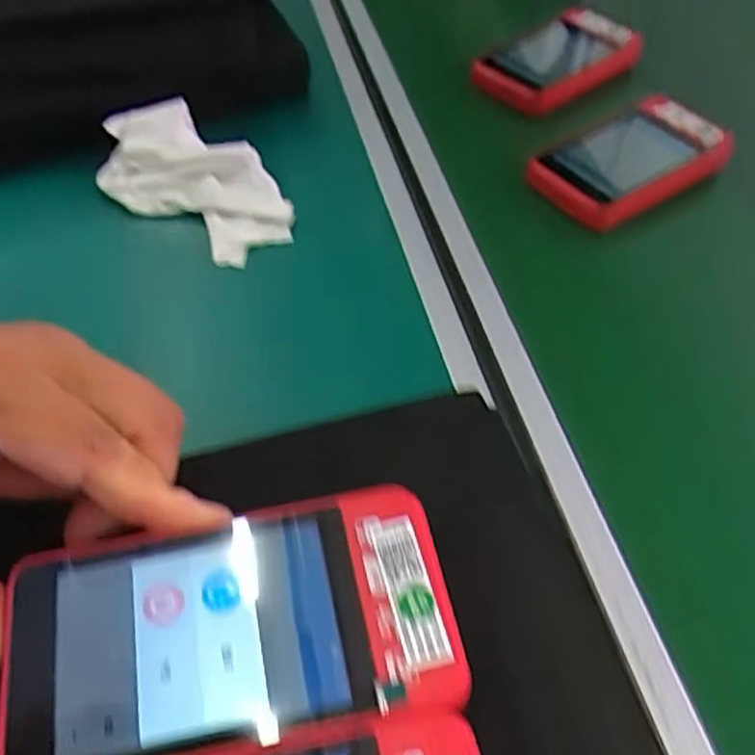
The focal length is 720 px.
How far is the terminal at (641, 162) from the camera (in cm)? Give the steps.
Edges: (553, 204), (712, 121)
Real size: about 11.0 cm
Size in the image = sqrt((712 - 553)^2 + (204 - 121)^2) = 179 px
Depth = focal length * real size / size in the image = 720 * 11.0 / 179 = 44.2 cm
